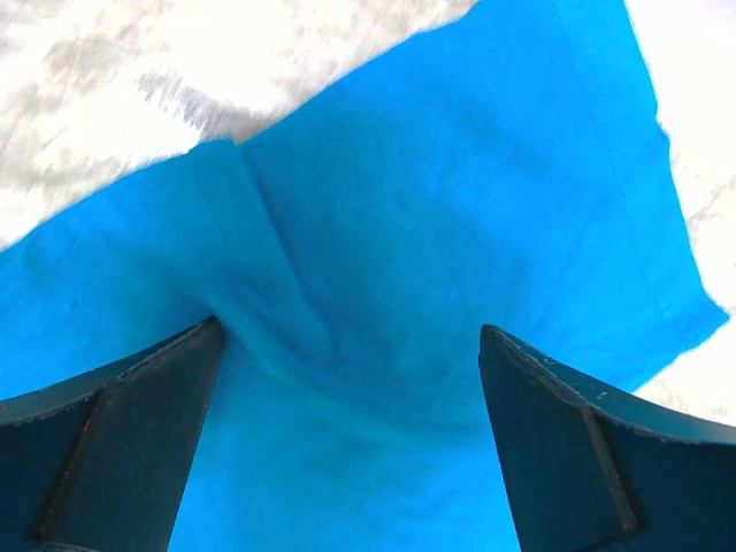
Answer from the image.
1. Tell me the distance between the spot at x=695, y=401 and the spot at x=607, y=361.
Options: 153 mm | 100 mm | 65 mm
65 mm
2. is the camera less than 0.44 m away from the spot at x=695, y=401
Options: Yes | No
Yes
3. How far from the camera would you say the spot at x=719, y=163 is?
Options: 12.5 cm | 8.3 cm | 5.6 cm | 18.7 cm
18.7 cm
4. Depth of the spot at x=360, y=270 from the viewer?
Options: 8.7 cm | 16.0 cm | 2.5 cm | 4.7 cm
16.0 cm
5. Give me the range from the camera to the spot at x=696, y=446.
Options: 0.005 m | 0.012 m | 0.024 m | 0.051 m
0.051 m
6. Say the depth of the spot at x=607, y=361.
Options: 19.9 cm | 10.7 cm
19.9 cm
